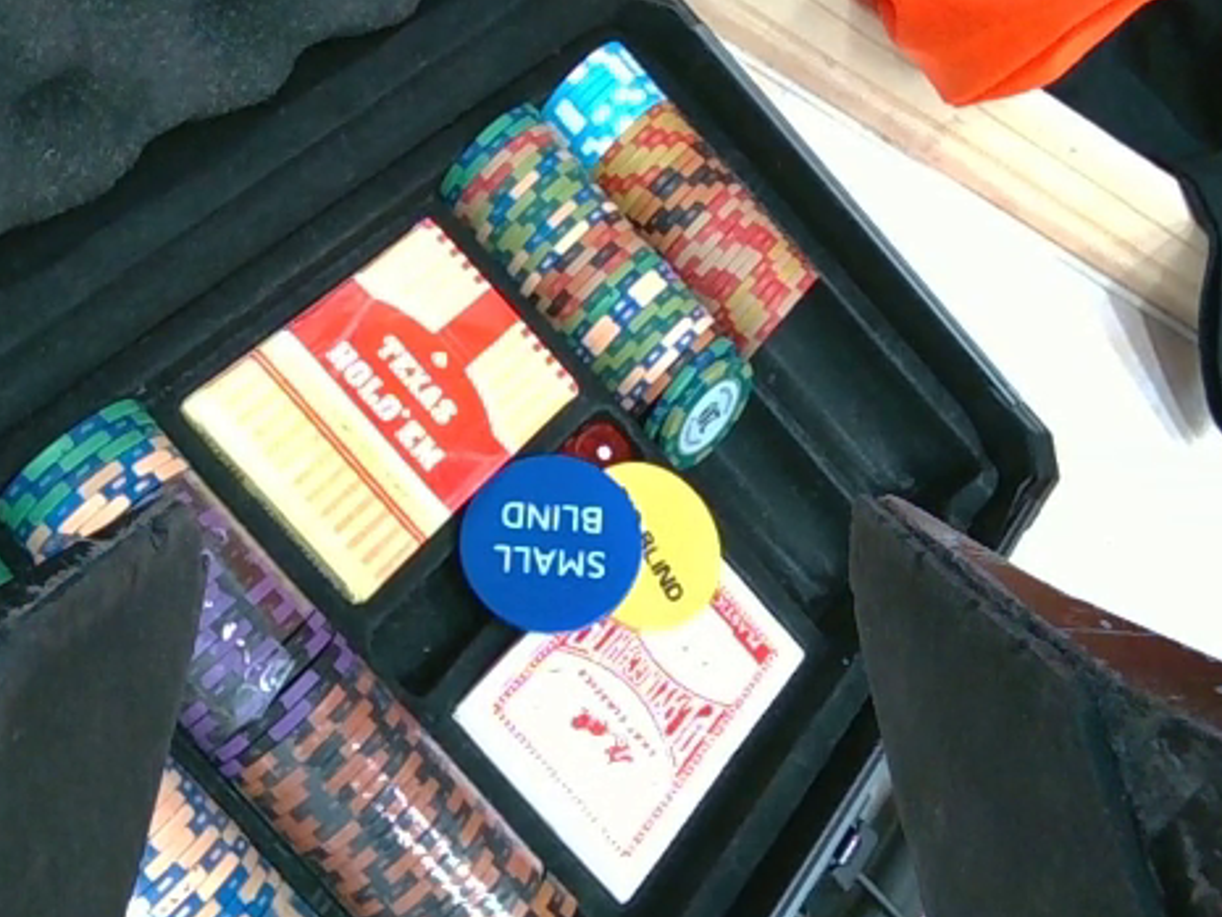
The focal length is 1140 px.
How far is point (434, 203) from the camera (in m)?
0.328
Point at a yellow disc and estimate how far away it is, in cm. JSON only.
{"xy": [679, 581], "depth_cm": 31.5}
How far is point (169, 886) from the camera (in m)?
0.221
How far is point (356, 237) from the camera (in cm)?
30.6
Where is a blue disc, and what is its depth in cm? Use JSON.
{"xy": [555, 529], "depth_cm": 30.2}
